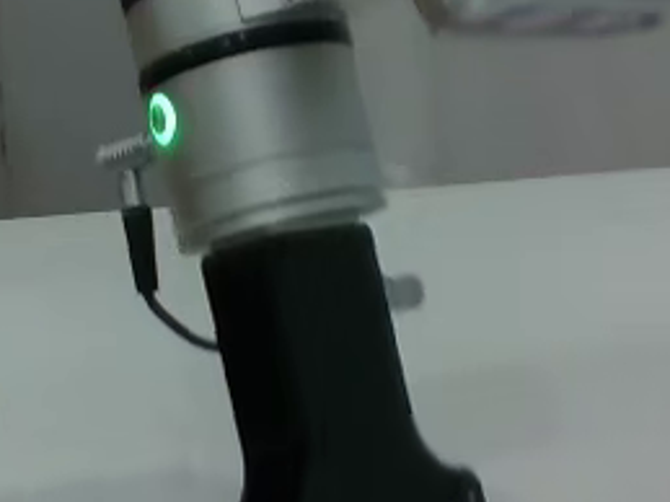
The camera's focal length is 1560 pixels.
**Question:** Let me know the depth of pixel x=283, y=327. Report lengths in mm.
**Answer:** It's about 372 mm away.

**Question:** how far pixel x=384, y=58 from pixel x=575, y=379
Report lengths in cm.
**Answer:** Around 98.4 cm.

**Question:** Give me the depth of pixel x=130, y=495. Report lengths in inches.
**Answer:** Approximately 21.8 in.

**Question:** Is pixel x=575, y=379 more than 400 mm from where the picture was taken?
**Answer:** yes

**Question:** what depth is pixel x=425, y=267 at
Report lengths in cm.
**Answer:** Its depth is about 73.3 cm.

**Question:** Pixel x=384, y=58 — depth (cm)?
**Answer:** 159.8 cm.

